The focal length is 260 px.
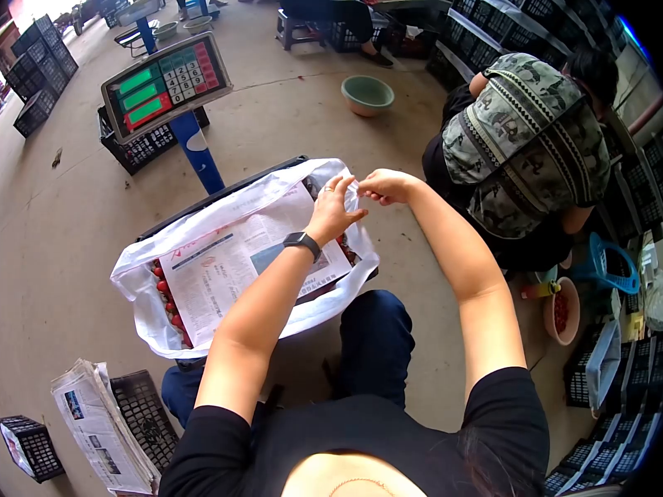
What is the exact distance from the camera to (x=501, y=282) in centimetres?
28.7

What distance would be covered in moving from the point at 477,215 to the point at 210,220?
0.68 m

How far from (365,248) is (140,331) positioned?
0.51 metres

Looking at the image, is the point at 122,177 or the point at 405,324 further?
the point at 122,177

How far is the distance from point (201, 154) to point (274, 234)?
287 mm

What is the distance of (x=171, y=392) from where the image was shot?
0.44 metres

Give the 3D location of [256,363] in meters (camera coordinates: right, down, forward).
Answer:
(-0.089, 0.140, 0.276)

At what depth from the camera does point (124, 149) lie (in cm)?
86.9

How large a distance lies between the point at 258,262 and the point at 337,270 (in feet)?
0.55

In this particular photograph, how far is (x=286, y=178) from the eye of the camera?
22.01 inches

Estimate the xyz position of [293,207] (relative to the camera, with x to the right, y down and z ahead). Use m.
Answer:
(-0.084, -0.092, 0.568)

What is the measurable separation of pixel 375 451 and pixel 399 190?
37.7 cm

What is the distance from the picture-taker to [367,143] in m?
1.15

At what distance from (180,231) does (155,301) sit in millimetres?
167

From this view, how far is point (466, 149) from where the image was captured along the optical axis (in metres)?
0.57

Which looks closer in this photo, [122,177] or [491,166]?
[491,166]

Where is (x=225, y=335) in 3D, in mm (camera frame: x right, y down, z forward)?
(-128, 107, 278)

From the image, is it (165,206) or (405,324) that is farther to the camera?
(165,206)

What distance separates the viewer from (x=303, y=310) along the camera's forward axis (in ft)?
1.54

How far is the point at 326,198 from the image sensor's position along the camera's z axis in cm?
45.1

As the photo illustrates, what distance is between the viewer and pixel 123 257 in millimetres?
427
